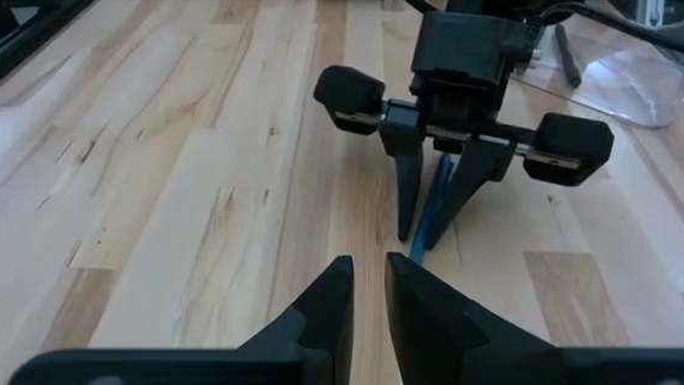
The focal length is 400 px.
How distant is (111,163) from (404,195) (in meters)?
0.241

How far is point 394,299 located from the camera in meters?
0.092

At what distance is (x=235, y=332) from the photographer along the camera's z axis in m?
0.226

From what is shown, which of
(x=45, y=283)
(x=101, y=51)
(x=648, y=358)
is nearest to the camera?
(x=648, y=358)

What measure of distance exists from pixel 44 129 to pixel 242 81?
0.189 meters

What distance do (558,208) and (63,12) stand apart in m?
0.608

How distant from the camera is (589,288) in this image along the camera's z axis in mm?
252

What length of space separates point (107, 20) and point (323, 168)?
0.405 metres

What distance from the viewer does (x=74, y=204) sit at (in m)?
0.290

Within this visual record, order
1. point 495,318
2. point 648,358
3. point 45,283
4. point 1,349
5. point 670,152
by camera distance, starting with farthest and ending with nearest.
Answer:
1. point 670,152
2. point 45,283
3. point 1,349
4. point 495,318
5. point 648,358

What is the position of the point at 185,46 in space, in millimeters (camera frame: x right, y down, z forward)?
(-185, -171, 461)

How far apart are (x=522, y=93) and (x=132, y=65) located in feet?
1.370

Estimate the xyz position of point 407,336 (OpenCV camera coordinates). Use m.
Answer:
(0.014, 0.031, 0.083)

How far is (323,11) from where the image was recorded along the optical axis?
0.534 meters

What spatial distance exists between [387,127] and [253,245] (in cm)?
12.4

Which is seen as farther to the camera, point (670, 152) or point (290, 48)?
point (290, 48)

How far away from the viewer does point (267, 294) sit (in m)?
0.243

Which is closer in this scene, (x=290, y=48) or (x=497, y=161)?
(x=497, y=161)

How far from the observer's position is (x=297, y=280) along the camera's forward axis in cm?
25.0

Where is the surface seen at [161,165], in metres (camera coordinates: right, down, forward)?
(-0.150, -0.023, 0.321)

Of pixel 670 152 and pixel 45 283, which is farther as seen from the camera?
pixel 670 152

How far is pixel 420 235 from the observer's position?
0.904 ft

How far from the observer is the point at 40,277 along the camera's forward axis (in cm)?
24.6
